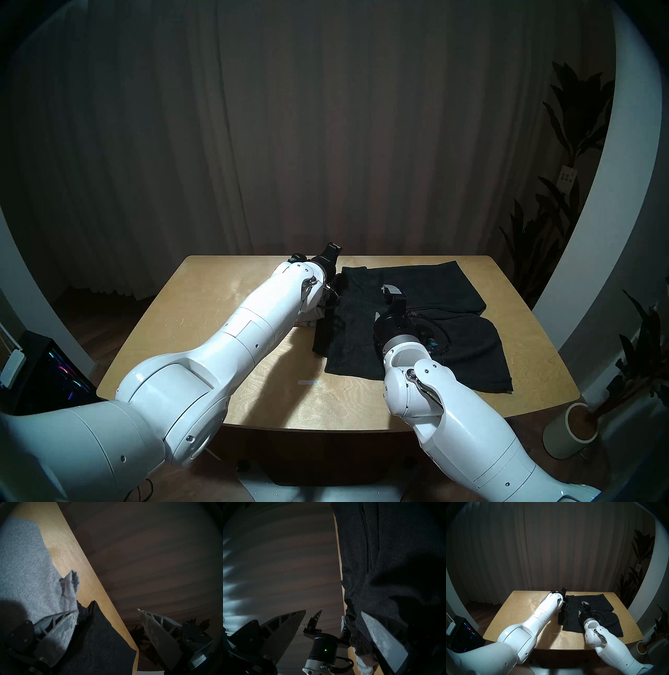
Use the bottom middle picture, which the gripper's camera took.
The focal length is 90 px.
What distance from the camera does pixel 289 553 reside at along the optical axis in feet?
2.665

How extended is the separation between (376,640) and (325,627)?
3.823 feet

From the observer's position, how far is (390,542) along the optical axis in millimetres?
93

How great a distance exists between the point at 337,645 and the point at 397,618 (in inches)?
6.94

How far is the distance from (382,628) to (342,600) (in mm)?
1021

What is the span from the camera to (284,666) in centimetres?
117.7

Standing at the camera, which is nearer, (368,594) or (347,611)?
(368,594)

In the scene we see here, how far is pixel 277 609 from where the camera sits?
948mm

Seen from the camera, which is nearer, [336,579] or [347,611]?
[347,611]

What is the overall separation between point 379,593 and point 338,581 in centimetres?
87.3

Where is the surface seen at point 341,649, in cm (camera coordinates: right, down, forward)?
(13.7, 99.2, 126.4)

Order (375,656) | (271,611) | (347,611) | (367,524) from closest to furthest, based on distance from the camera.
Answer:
1. (367,524)
2. (375,656)
3. (347,611)
4. (271,611)

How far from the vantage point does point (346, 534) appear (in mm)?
255

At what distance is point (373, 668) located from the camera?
9.17 inches

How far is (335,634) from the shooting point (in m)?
1.179

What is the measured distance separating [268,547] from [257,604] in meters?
0.678

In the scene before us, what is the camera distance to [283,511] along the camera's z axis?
0.687m

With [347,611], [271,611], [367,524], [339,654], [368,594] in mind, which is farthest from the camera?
[339,654]

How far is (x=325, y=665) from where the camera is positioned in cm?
16.2

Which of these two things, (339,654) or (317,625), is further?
(339,654)

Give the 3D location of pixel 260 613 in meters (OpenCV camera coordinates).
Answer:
(-0.909, 0.315, 0.918)

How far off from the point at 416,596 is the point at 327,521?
3.330 feet

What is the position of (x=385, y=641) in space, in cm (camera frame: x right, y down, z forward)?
(4.4, 4.4, 6.3)
